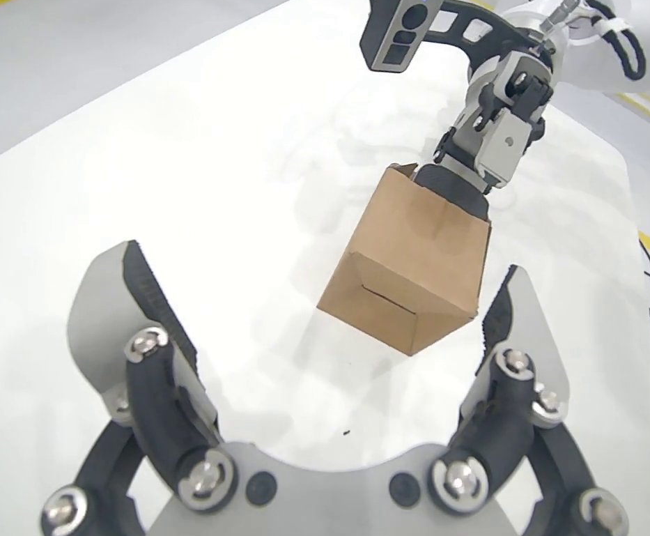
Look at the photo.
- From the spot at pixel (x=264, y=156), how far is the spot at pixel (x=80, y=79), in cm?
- Roughly 127.5 centimeters.
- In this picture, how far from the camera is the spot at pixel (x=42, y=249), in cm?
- It's roughly 21.5 centimeters from the lens.
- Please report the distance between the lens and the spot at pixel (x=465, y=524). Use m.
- About 0.051 meters from the camera.
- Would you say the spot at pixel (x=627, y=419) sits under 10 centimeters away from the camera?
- no
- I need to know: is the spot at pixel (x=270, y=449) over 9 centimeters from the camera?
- yes
